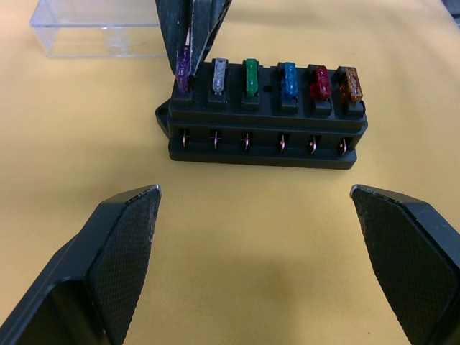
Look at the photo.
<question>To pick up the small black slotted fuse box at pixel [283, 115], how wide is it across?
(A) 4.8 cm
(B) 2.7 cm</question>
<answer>A</answer>
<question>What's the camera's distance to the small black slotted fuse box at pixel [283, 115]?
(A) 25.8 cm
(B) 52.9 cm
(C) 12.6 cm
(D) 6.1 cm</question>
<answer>C</answer>
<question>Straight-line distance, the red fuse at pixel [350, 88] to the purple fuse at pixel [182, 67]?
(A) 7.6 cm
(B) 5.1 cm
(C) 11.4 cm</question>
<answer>A</answer>
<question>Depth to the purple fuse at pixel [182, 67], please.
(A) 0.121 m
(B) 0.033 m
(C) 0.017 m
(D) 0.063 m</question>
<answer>A</answer>
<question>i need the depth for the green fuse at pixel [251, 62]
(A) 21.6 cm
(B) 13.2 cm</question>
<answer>B</answer>
